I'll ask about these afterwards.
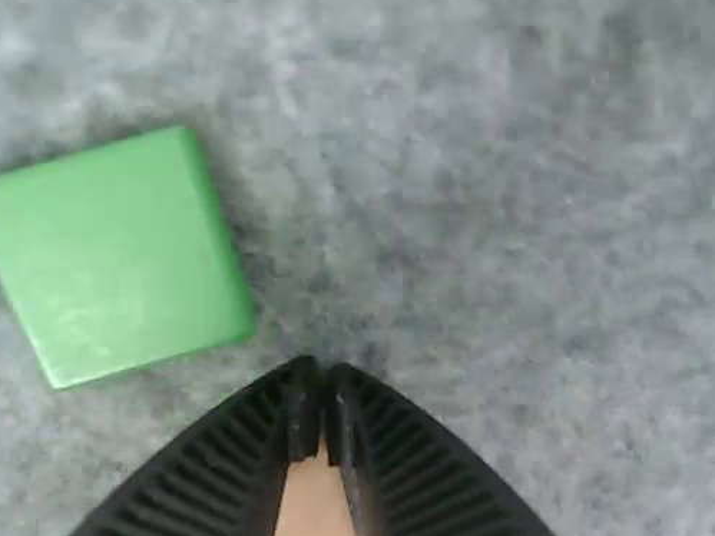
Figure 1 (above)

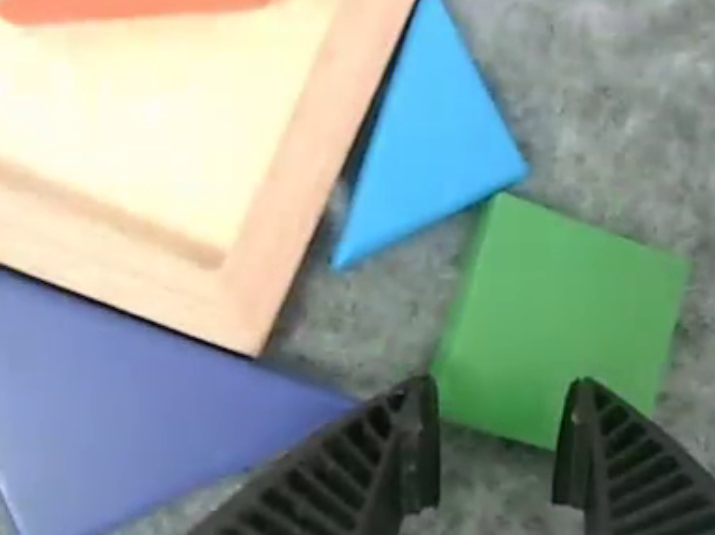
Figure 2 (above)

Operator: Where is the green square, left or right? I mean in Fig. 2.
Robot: Right
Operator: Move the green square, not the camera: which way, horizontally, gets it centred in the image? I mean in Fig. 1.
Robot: Right
